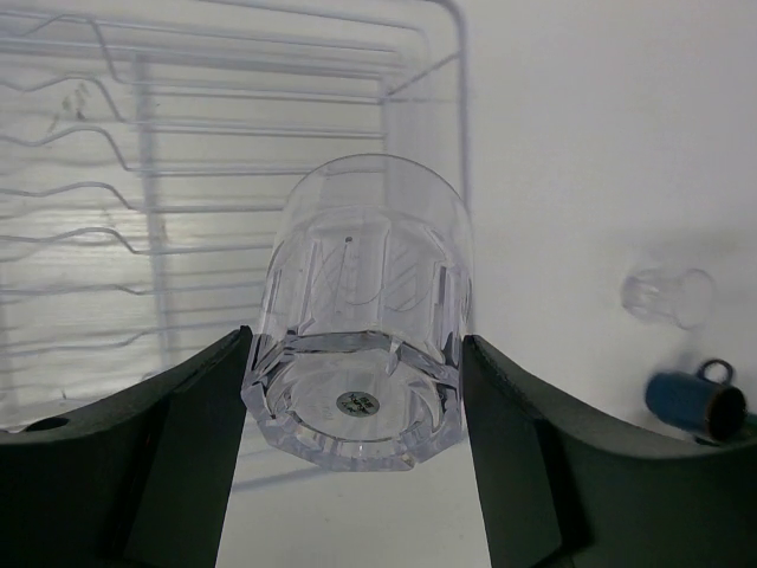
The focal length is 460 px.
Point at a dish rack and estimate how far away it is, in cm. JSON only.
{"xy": [163, 123], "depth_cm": 34.9}
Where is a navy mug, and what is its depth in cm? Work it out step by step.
Location: (692, 402)
Opposite edges: (688, 374), (705, 437)
Size in pixels = sqrt((705 - 688)^2 + (437 - 374)^2) = 65 px
Actual size ≈ 6.9 cm
Depth = focal length * actual size / size in pixels = 460 * 6.9 / 65 = 48.8 cm
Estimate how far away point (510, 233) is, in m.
0.466
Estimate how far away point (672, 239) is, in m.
0.546
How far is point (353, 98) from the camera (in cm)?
39.8
